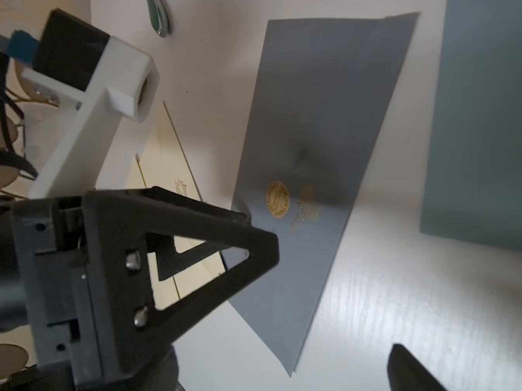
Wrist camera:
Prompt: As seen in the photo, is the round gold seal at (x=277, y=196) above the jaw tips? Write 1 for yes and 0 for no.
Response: 1

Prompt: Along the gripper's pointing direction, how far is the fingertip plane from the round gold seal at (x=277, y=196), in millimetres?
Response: 114 mm

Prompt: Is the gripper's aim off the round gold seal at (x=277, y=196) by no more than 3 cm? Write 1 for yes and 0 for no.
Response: 1

